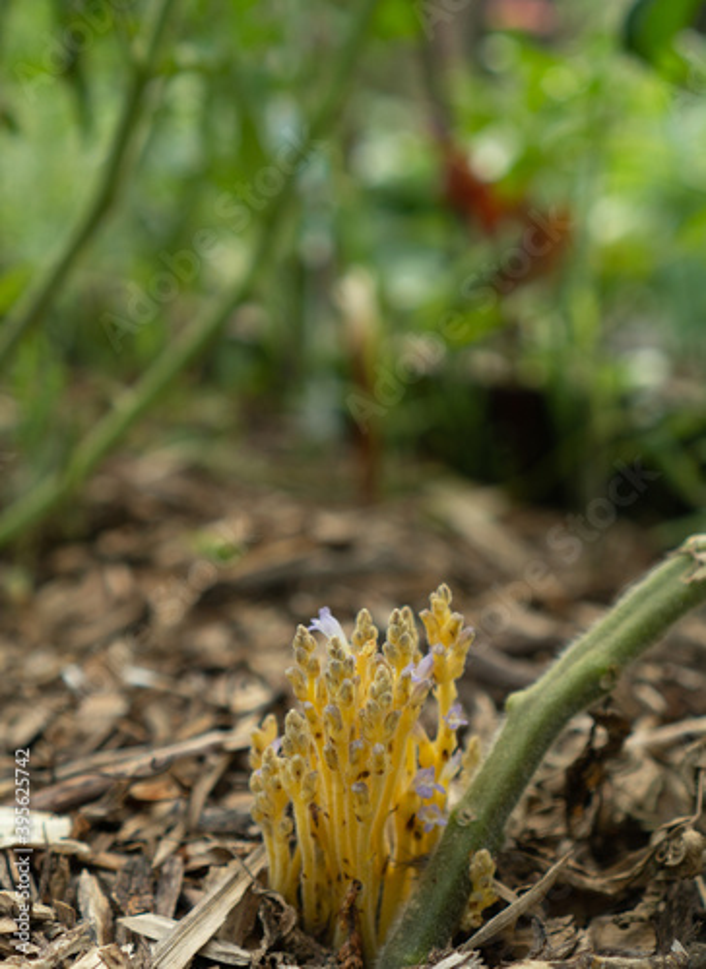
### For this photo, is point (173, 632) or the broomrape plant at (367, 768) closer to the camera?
The broomrape plant at (367, 768)

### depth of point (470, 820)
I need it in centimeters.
43.2 cm

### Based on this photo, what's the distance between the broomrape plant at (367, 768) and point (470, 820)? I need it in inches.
1.5 in

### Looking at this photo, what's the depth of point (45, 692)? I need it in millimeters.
558 mm

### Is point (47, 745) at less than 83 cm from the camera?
Yes

